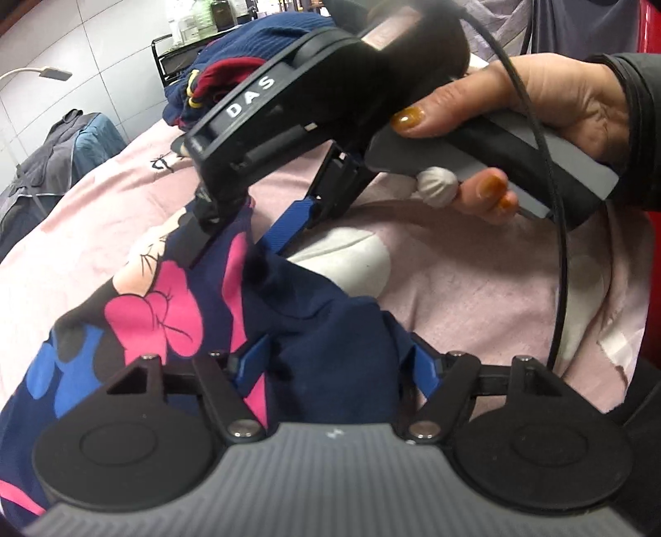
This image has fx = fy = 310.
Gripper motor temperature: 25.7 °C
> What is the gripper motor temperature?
The gripper motor temperature is 25.7 °C.
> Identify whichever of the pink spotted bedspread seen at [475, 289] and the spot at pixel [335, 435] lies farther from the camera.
pink spotted bedspread seen at [475, 289]
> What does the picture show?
A hand holds a black and grey gripper device over a dark blue garment with a colourful print, lying on a pale pink cloth with other clothes nearby.
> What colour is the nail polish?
Orange-gold
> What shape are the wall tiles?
The wall tiles are rectangular.
